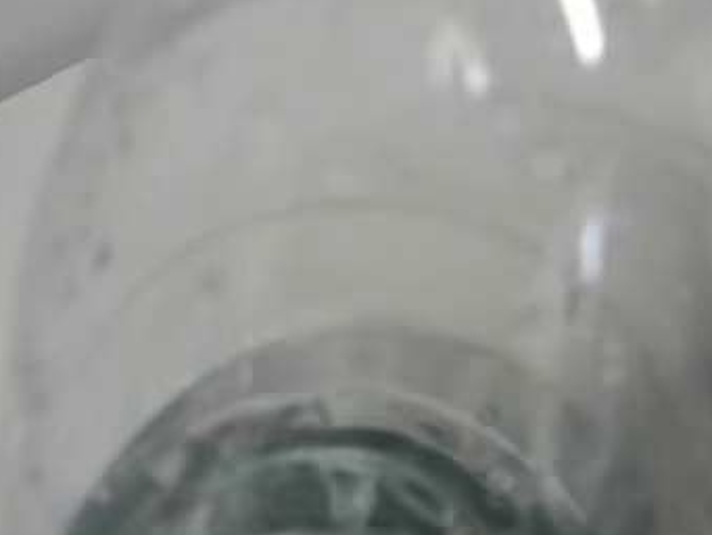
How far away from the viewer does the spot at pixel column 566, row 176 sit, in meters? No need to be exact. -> The depth of the spot at pixel column 566, row 176 is 0.33 meters.
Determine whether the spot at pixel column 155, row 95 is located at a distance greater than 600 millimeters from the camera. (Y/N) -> N
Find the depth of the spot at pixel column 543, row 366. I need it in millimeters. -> The range from the camera to the spot at pixel column 543, row 366 is 265 millimeters.
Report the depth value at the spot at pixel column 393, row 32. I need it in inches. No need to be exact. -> The camera sees the spot at pixel column 393, row 32 at a depth of 16 inches.
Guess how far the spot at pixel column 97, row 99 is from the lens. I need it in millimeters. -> The spot at pixel column 97, row 99 appears at a camera distance of 386 millimeters.
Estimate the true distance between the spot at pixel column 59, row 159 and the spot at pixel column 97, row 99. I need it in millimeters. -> The 3D distance between the spot at pixel column 59, row 159 and the spot at pixel column 97, row 99 comes to 36 millimeters.
